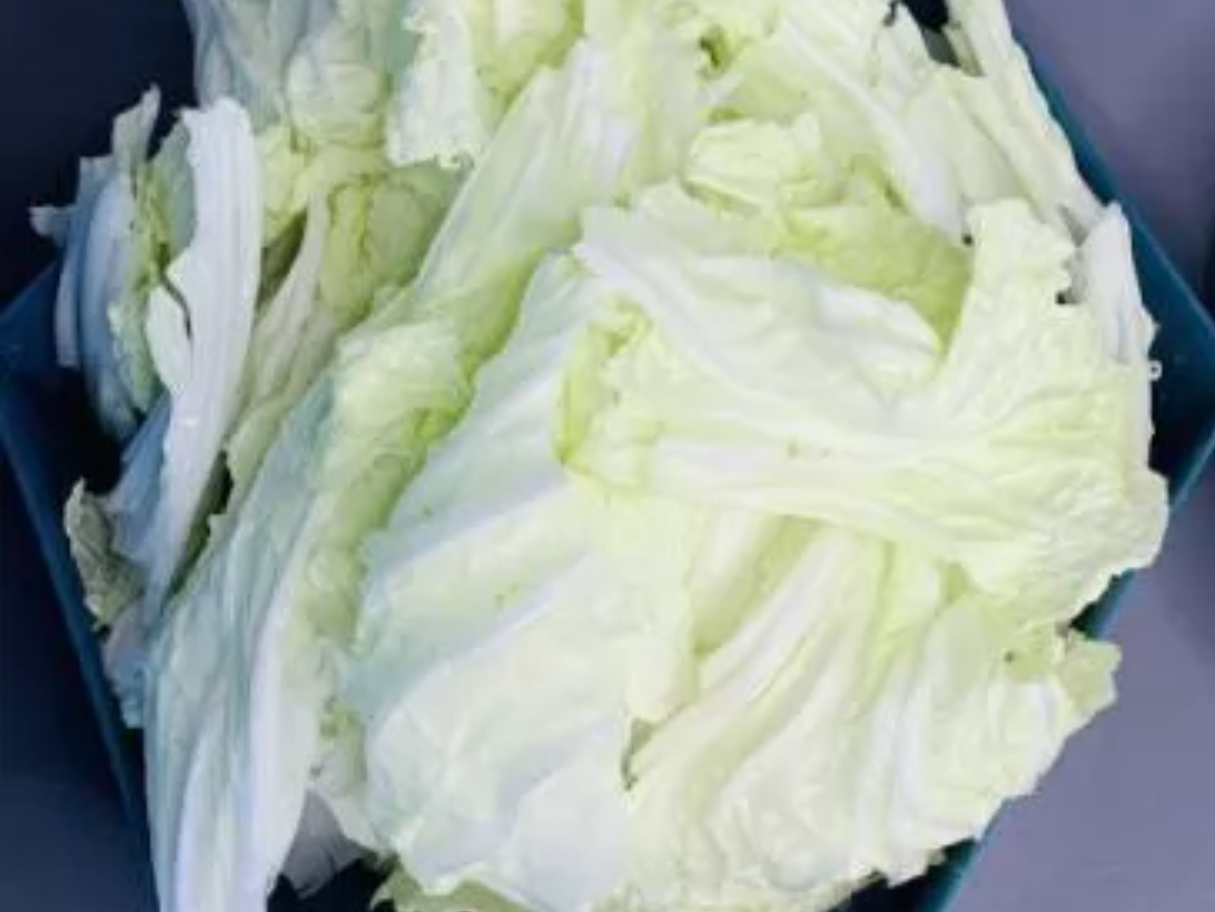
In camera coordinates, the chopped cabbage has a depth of 26.1 in.
